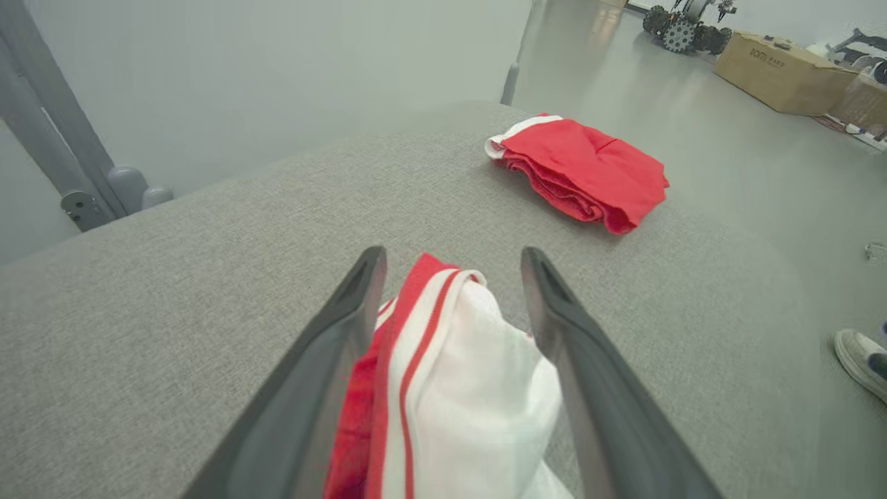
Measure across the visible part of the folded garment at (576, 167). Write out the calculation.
True span ≈ 14.9 cm
Endpoints: (507, 130), (653, 209)
Apparent span = √((653 − 507)² + (209 − 130)²) = 166 px
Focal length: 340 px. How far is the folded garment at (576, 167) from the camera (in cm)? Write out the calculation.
Distance = focal length × true span ÷ apparent span = 340 × 14.9 ÷ 166 = 30.5 cm
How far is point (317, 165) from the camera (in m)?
0.285
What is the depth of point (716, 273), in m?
0.298
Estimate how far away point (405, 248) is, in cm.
24.6
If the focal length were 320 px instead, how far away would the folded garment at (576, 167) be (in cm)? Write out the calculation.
Distance = focal length × true span ÷ apparent span = 320 × 14.9 ÷ 166 = 28.7 cm
